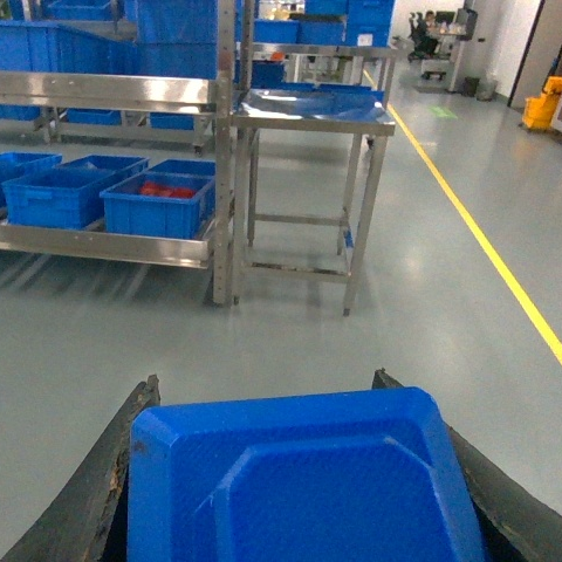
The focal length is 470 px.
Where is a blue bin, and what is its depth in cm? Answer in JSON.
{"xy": [333, 477], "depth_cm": 6.1}
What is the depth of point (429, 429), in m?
0.066
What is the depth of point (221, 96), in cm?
155.3
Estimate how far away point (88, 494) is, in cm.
6.7
